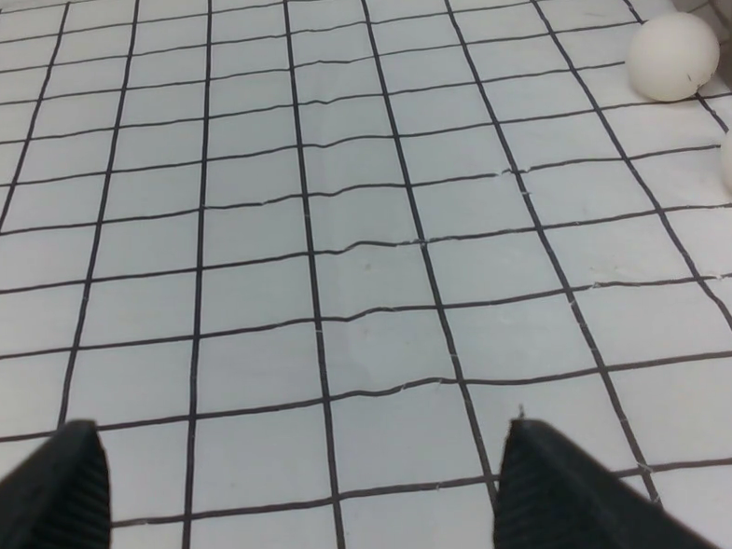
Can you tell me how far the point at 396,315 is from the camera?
327mm

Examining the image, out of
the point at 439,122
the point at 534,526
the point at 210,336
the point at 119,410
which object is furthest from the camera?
the point at 439,122

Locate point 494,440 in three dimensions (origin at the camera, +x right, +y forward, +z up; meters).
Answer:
(0.042, 0.282, -0.055)

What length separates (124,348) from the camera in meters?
0.32

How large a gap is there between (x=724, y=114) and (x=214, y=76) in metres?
0.26

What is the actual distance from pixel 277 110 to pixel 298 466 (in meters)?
0.22

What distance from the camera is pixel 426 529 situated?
26.0 centimetres

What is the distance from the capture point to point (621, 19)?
482 millimetres

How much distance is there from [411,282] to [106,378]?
12.4 centimetres

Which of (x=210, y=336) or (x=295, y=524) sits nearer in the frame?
(x=295, y=524)

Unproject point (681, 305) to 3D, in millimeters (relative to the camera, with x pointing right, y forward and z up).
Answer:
(115, 323, -11)

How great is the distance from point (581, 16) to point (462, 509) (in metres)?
0.33

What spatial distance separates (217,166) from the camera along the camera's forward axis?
1.335 ft

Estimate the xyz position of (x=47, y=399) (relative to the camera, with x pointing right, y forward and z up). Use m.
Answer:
(-0.118, 0.305, -0.047)

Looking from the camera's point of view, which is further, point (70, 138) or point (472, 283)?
point (70, 138)

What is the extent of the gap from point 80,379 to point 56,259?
75mm

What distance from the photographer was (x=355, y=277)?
344 millimetres

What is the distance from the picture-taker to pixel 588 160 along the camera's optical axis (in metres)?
0.39

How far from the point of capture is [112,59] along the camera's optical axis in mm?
494

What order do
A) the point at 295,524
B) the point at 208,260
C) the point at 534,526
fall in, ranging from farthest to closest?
the point at 208,260 > the point at 295,524 > the point at 534,526

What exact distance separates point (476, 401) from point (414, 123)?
17.5 cm

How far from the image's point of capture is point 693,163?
384mm

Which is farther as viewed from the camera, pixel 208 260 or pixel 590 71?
pixel 590 71
